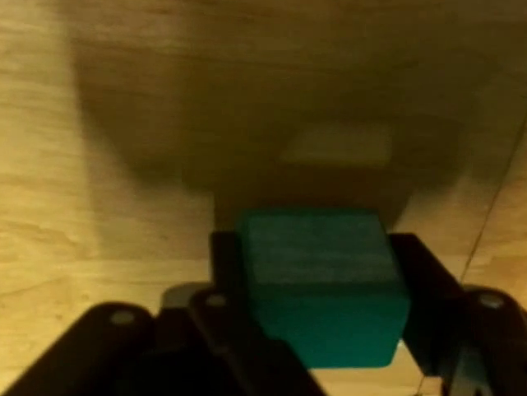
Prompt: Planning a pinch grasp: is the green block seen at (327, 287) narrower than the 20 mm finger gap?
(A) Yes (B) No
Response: B

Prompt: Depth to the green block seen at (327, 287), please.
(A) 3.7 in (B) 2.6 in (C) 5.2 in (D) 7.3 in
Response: C

